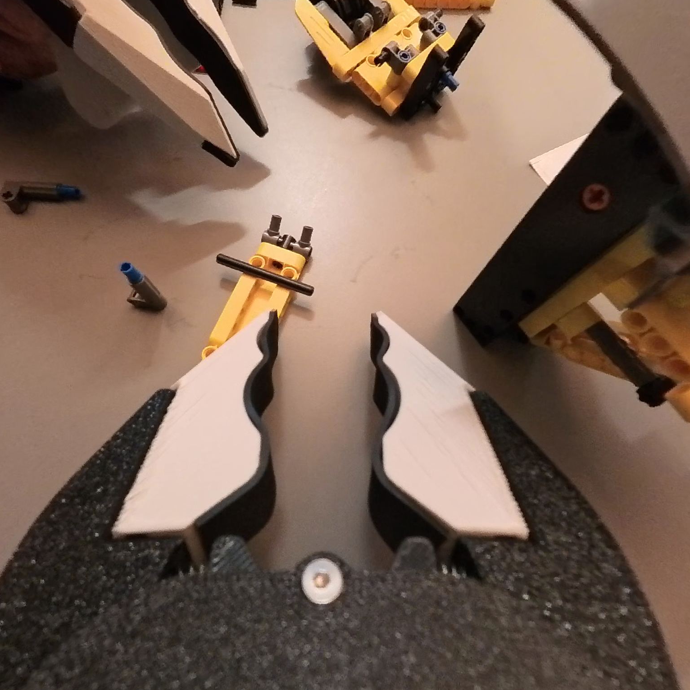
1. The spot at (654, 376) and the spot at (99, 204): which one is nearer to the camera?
The spot at (654, 376).
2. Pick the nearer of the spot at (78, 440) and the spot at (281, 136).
The spot at (78, 440).
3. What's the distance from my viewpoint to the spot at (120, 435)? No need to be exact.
3 inches.
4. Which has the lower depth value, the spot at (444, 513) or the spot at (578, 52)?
The spot at (444, 513).
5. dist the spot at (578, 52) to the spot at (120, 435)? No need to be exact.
13 inches.
